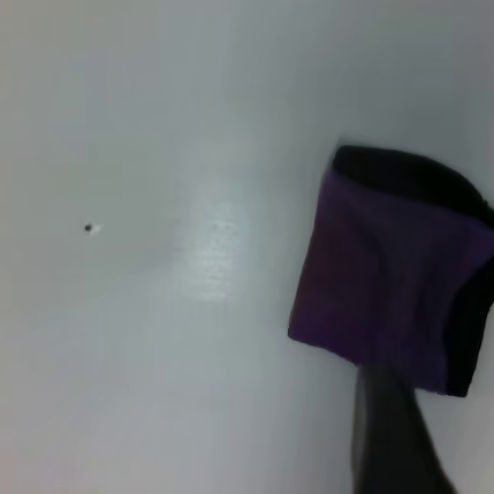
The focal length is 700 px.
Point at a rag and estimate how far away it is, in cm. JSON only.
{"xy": [387, 286], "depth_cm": 38.5}
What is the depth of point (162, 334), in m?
0.408
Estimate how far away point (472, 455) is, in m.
0.411
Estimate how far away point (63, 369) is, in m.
0.415
